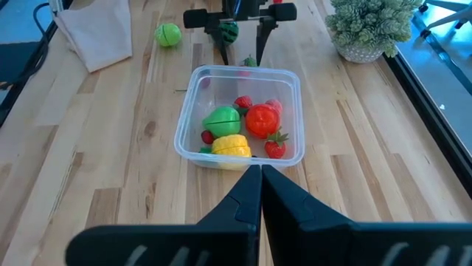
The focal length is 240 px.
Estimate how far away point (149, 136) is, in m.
0.392
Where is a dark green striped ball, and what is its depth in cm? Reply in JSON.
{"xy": [230, 29], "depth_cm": 48.1}
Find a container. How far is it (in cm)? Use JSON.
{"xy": [220, 83], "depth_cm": 40.6}
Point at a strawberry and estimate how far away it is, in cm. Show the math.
Location: (274, 146)
Endpoints: (267, 140), (286, 149)
Apparent span = √((286 - 267)² + (149 - 140)²) = 21 px
Real span ≈ 3.1 cm
Depth = focal length × real span / apparent span = 240 × 3.1 / 21 = 35.4 cm
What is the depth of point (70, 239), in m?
0.304
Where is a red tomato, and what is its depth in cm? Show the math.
Location: (262, 117)
Endpoints: (245, 121), (279, 121)
Apparent span = 279 - 245 = 34 px
Real span ≈ 5.3 cm
Depth = focal length × real span / apparent span = 240 × 5.3 / 34 = 37.4 cm
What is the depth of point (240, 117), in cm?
40.6
